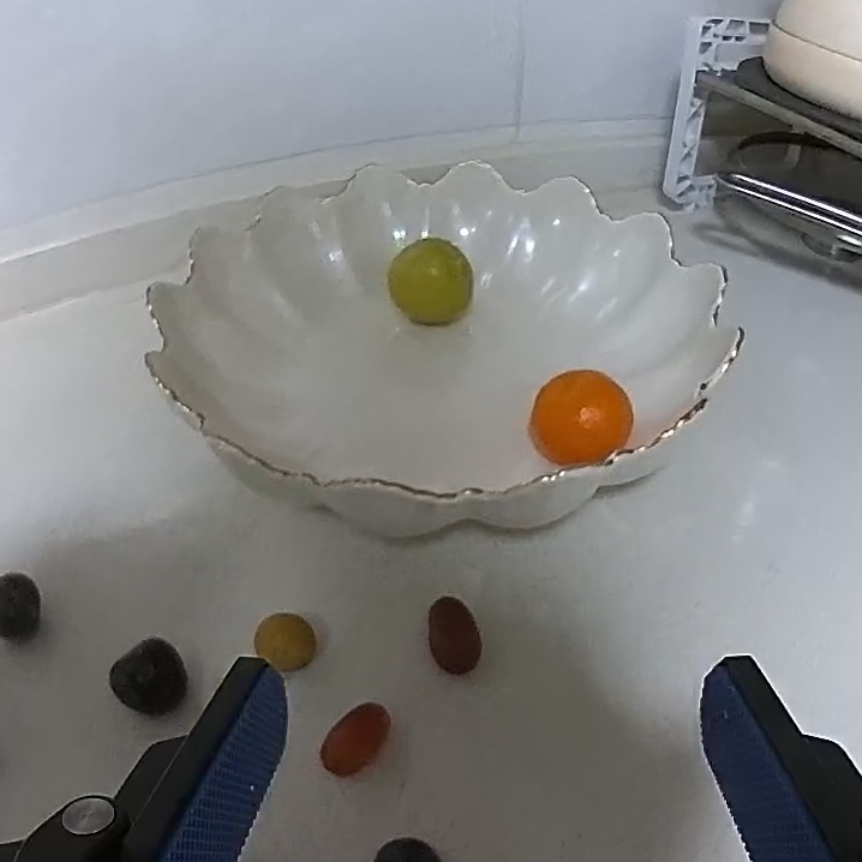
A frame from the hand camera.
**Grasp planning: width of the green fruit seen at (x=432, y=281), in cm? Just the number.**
4.6

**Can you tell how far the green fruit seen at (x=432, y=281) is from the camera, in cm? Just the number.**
38.7

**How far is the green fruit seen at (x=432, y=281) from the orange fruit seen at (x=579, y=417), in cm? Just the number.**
12.8

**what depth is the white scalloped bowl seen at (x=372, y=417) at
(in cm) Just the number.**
35.8

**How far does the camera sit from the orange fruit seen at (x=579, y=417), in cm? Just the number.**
31.3

